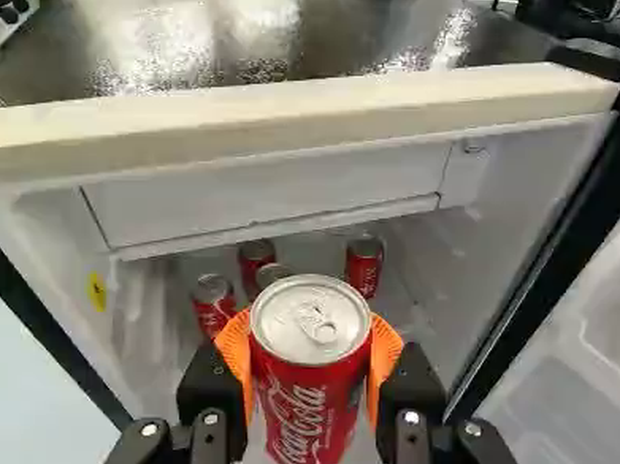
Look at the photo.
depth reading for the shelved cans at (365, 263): 22.3 inches
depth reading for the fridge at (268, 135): 8.8 inches
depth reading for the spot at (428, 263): 21.8 inches
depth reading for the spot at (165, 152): 8.5 inches
